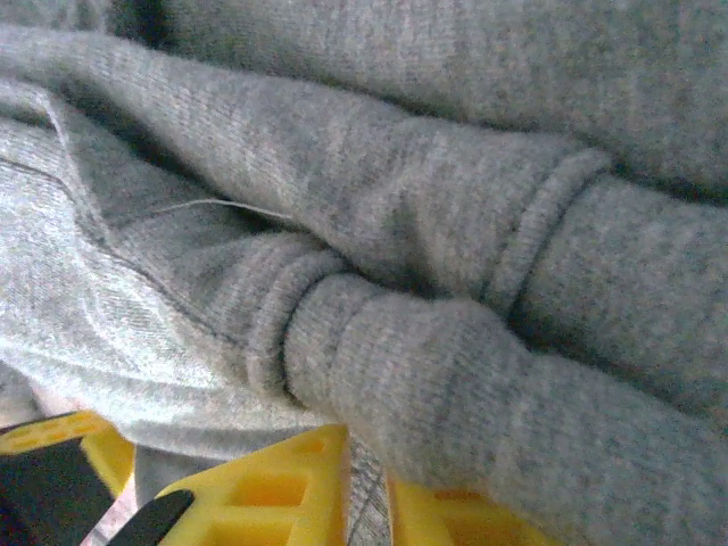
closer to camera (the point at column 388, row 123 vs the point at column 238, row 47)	The point at column 388, row 123.
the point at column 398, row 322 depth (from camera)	0.065 metres.
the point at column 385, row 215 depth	0.075 metres.
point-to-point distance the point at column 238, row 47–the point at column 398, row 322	0.083 metres.
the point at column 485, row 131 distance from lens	0.076 metres.
